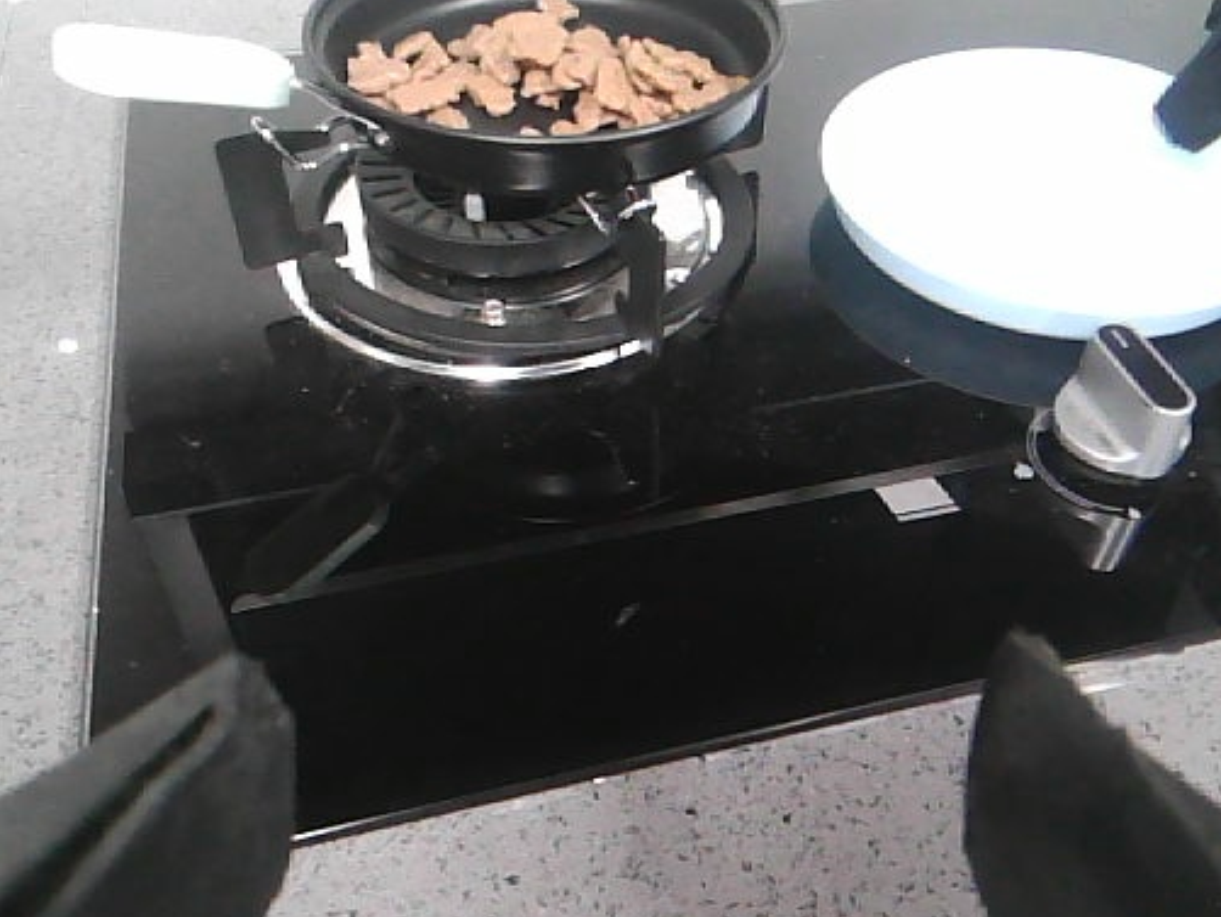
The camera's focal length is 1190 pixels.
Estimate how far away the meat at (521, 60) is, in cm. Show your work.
Physical span ~ 13.2 cm
Endpoints: (346, 60), (713, 60)
Apparent span = 713 - 346 = 367 px
Depth = focal length * physical span / apparent span = 1190 * 13.2 / 367 = 42.8 cm
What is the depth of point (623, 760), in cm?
31.2
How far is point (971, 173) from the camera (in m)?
0.502
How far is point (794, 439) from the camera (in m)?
0.396
